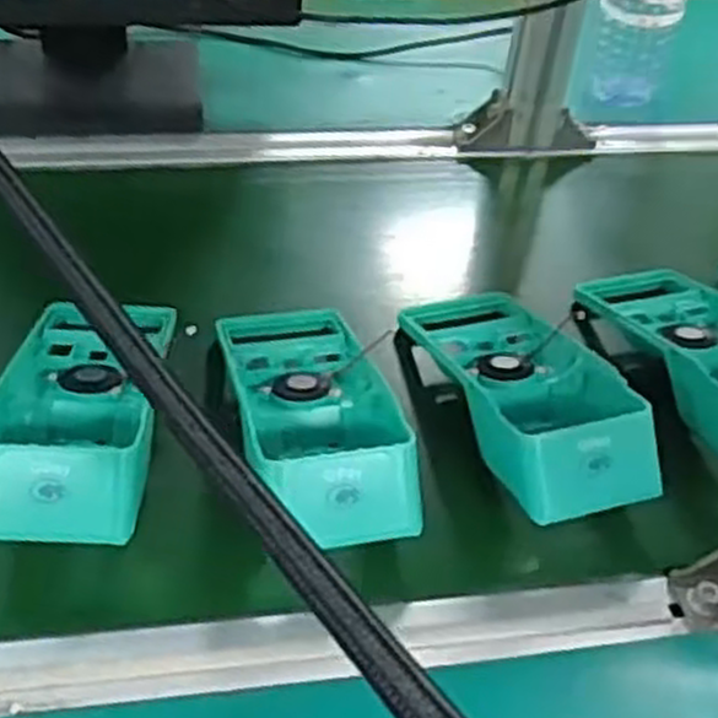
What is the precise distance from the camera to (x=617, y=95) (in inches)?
34.67

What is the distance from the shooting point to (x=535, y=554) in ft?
1.711

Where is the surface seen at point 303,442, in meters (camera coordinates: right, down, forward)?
(-0.030, 0.046, 0.539)

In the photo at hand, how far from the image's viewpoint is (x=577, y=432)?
1.666ft

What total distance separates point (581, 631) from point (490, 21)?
2.133 ft

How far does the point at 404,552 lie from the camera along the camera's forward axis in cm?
50.9

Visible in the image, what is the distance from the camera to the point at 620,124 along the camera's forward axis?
0.874 meters

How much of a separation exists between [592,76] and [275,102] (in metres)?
0.291

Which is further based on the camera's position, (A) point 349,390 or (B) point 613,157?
(B) point 613,157

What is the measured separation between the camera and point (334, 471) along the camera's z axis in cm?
47.7

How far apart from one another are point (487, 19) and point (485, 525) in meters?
0.589

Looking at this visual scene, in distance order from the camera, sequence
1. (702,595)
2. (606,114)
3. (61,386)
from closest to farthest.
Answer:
(702,595)
(61,386)
(606,114)

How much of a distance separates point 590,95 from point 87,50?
45.2 cm

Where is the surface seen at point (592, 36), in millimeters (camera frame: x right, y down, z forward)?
(207, -286, 855)

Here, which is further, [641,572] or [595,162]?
[595,162]

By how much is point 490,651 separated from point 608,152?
19.52 inches

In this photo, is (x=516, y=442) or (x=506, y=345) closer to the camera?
(x=516, y=442)

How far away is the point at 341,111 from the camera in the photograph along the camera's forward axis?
92.5 cm

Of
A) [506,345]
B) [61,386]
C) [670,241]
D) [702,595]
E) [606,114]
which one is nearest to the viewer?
[702,595]

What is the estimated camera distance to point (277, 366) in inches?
22.47

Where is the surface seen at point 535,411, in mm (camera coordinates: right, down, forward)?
(103, 31, 573)

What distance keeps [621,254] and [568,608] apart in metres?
0.350

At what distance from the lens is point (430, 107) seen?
3.081ft
